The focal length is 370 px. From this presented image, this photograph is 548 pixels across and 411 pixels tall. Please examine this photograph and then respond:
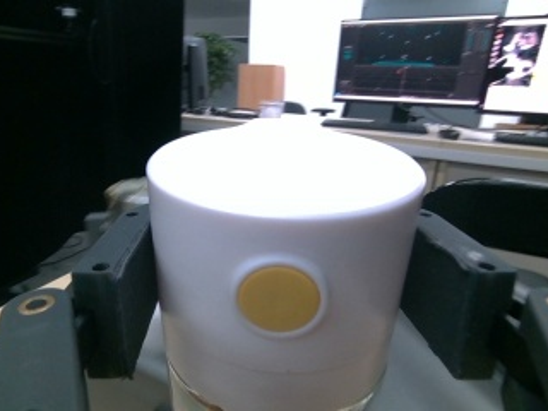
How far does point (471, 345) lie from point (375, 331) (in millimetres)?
18

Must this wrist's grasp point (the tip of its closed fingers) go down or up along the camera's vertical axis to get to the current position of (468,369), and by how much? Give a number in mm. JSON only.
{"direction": "down", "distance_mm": 27}

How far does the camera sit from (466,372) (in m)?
0.08

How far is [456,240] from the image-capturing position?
8.7cm

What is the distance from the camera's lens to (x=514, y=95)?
5.001 ft

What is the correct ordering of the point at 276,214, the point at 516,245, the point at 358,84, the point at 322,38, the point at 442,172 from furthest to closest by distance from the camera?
the point at 322,38, the point at 358,84, the point at 442,172, the point at 516,245, the point at 276,214

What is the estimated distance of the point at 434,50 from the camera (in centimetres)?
162.2

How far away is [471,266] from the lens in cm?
7.7

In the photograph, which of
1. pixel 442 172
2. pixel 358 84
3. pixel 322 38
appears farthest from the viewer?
pixel 322 38

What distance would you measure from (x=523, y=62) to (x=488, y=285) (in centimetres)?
176.1

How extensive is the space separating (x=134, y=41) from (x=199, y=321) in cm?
156.8

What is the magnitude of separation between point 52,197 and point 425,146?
4.778 feet

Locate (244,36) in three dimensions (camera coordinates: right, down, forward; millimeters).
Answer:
(-366, -2013, 4420)

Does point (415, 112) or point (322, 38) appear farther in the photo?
point (322, 38)

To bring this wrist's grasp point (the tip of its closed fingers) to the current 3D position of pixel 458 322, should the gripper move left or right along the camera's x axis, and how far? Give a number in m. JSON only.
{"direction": "right", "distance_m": 0.039}

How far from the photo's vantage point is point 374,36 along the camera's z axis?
170.7 centimetres

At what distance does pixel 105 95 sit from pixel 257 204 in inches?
63.85

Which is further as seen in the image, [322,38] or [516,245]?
[322,38]

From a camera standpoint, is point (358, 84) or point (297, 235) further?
point (358, 84)

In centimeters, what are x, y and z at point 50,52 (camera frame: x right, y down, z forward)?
(-87.0, -59.7, 136.9)

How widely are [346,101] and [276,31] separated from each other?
2.83 meters

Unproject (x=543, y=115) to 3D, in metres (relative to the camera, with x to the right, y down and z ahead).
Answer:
(1.013, -0.340, 1.497)

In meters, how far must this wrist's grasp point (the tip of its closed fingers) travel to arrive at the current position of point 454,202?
0.83

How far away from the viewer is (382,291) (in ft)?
0.26

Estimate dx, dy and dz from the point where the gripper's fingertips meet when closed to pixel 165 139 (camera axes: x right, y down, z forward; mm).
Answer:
(-455, -282, 1410)

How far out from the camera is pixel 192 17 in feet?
14.98

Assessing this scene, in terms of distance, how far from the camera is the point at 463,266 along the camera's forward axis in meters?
0.08
